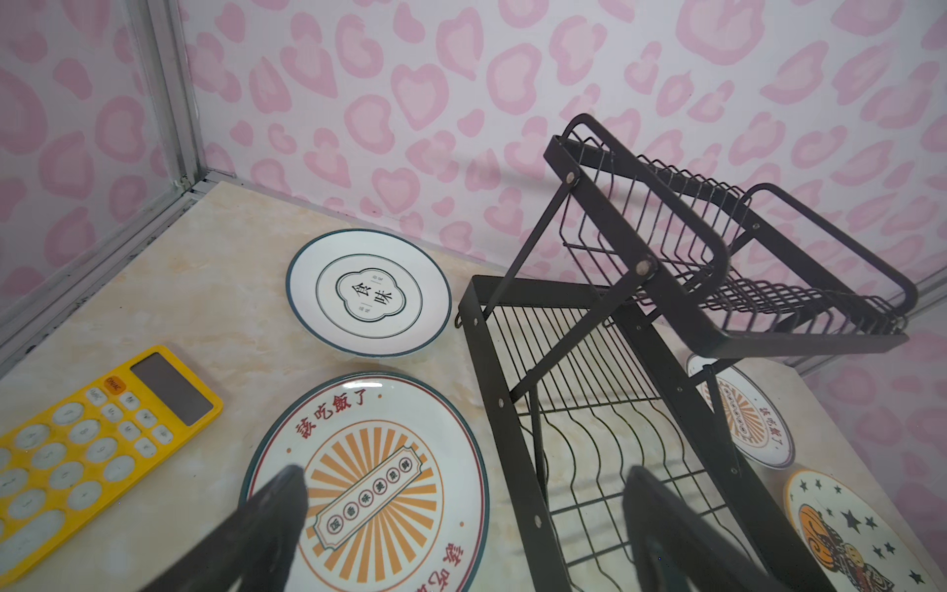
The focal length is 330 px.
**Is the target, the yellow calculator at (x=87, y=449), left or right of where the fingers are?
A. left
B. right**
A

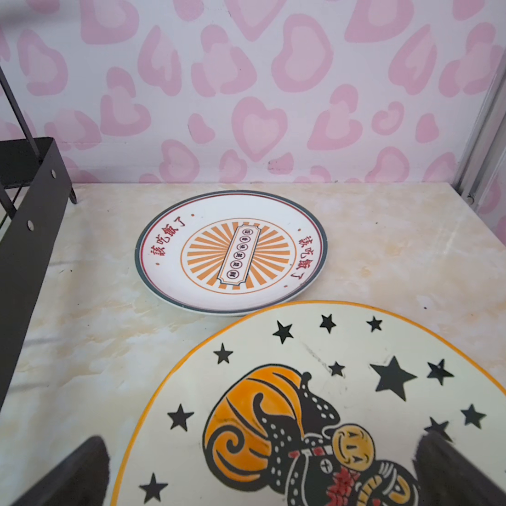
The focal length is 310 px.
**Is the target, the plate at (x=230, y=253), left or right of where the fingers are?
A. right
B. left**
B

